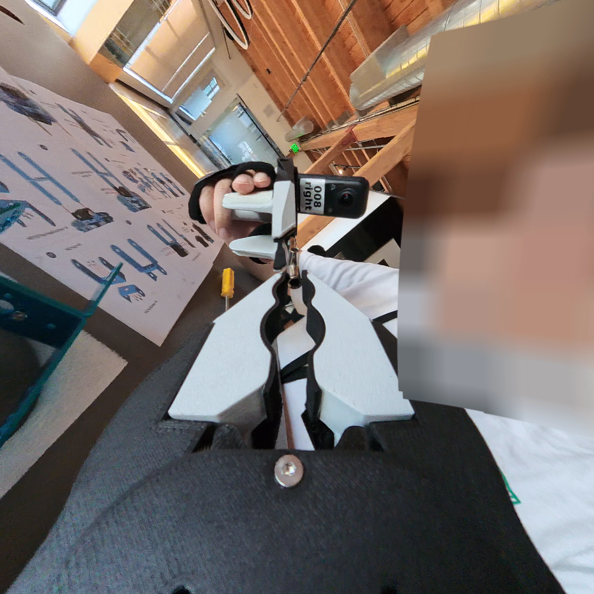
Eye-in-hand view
Prompt: Who's farther from the camera here, the point at [45, 57] or the point at [544, 524]?
Response: point at [45, 57]

Prompt: How far away does the point at [133, 130] sit from the point where this was shot in inches?
Response: 19.9

Prompt: the depth at the point at [356, 367] in inches?
Response: 3.0

Prompt: Work out how far the point at [304, 283] is from the camera's viewpoint. Answer in inches.
Response: 5.1

Prompt: From the camera, how far is the point at [2, 186] in inches?
Response: 7.0

Prompt: Does the point at [277, 191] sit beyond the 3 inches mark from the camera? True or false?
Response: True

